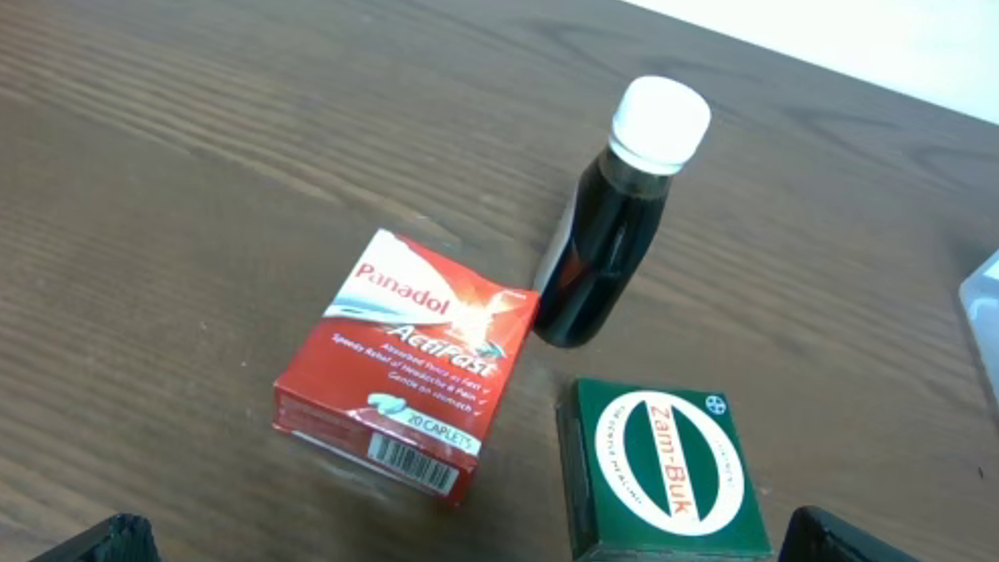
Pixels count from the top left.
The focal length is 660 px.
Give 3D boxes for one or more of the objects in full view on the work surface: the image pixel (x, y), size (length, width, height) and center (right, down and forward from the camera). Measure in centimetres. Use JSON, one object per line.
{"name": "red Panadol box", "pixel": [405, 372], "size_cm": [8.3, 6.9, 3.1], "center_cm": [-3.3, 3.2, 24.4]}

